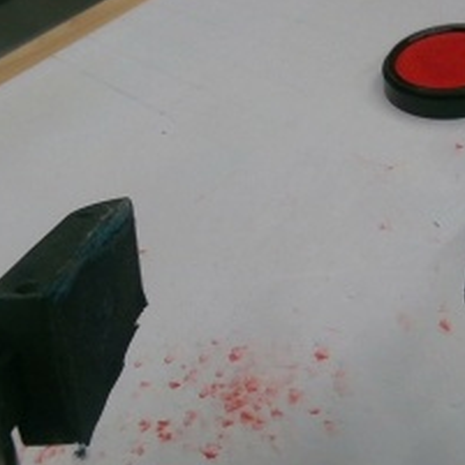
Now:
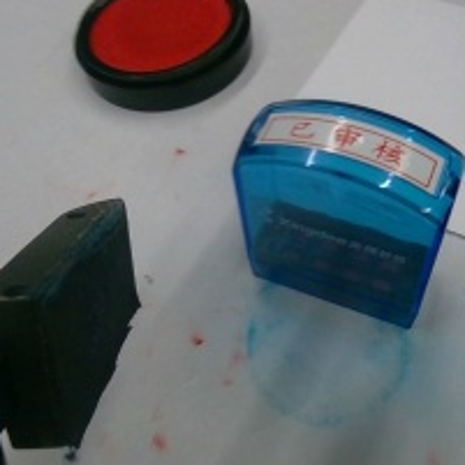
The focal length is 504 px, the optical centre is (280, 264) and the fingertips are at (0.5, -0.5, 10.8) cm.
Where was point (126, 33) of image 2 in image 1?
[424, 61]
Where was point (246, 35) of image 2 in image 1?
out of view
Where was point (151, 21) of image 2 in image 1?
[442, 56]
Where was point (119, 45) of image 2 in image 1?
[418, 68]
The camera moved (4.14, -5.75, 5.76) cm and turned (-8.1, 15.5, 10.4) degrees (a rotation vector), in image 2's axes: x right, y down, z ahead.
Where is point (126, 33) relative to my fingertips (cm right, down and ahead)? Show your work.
Match in image 1: (424, 61)
Lens distortion: small
Without the rotation = (424, 61) rotated by (8.1, -15.5, -10.4) degrees = (243, -31)
Shift in x = 243 − 126 = 117 px
Pixels from centre = 243 − 280 = -37 px
Depth = (focal length × move right − pixels from centre × move ahead) / shift = (504 × 4.14 − (-37) × 5.76) / 117 = (2086.56 − (-213.12)) / 117 = 2299.68 / 117 = 19.7 cm
Right of the camera = (x − centre x) × depth / focal length = (126 − 280) × 19.7 / 504 = -6.0 cm
Down from the camera = (y − centre y) × depth / focal length = (33 − 264) × 19.7 / 504 = -9.0 cm
From the fingertips = (right, down, depth) − fingertips = (-6.0, -9.0, 19.7) − (0.5, -0.5, 10.8) = (-6.5, -8.5, 8.9) cm
If I closed now, would that point be between the fingertips? no
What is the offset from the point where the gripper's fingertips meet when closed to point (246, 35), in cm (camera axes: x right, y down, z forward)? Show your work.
Match in image 1: out of view, so can't triangulate
Estimated depth ≈ 19.0 cm
Right of the camera = (x − centre x) × depth / focal length = (246 − 280) × 19.0 / 504 = -1.3 cm
Down from the camera = (y − centre y) × depth / focal length = (35 − 264) × 19.0 / 504 = -8.6 cm
From the fingertips = (right, down, depth) − fingertips = (-1.3, -8.6, 19.0) − (0.5, -0.5, 10.8) = (-1.8, -8.1, 8.2) cm
If I closed now, would that point be between the fingertips? no
